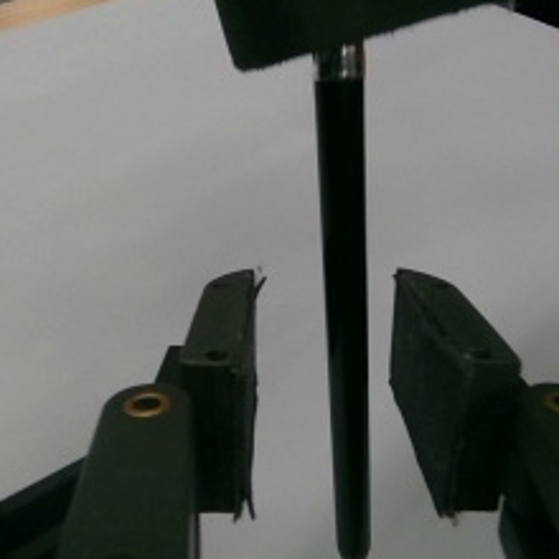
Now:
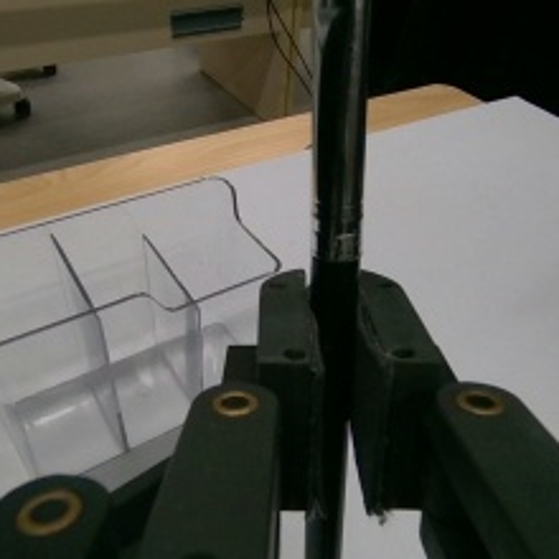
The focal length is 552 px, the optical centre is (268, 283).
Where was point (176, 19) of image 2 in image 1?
out of view
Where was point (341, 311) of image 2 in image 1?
on the gripper
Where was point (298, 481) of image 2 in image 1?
on the gripper
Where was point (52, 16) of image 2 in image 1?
out of view
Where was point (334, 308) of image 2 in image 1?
on the gripper
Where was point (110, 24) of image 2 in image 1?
out of view
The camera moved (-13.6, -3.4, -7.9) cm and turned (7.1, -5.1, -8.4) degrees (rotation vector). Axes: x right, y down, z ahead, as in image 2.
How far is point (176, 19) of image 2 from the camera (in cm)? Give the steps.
Match in image 1: out of view, so can't triangulate
Estimated depth ~ 143.3 cm
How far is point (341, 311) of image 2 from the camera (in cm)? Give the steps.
Match in image 1: it moves with the camera, so can't triangulate
Estimated depth ~ 7.5 cm
